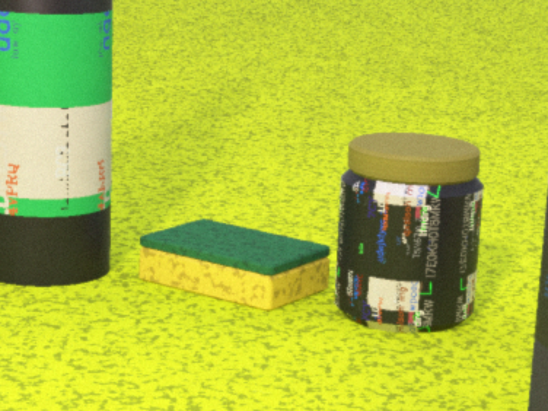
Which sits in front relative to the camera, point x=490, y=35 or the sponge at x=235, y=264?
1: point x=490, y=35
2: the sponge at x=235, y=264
2: the sponge at x=235, y=264
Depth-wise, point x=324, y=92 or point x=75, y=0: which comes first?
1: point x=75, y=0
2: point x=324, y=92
1: point x=75, y=0
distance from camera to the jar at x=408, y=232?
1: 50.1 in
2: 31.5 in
2: 31.5 in
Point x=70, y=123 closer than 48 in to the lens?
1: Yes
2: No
1: Yes
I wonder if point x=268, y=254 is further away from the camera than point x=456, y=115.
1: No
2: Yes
1: No
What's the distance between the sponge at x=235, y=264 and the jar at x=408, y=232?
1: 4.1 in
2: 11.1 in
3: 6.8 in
1: 4.1 in
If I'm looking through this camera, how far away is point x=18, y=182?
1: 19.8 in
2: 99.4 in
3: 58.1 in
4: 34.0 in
4: 34.0 in
